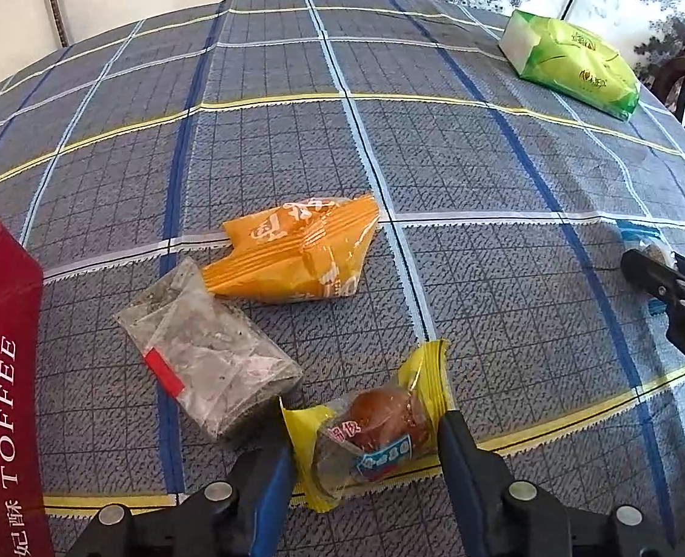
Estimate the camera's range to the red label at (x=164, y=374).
102mm
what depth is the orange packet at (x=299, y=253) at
121mm
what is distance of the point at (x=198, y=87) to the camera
230mm
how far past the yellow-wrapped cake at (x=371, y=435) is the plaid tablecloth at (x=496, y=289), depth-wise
61mm
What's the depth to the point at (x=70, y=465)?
104mm
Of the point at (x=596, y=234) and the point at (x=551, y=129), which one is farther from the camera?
The point at (x=551, y=129)
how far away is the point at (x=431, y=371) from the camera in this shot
110mm
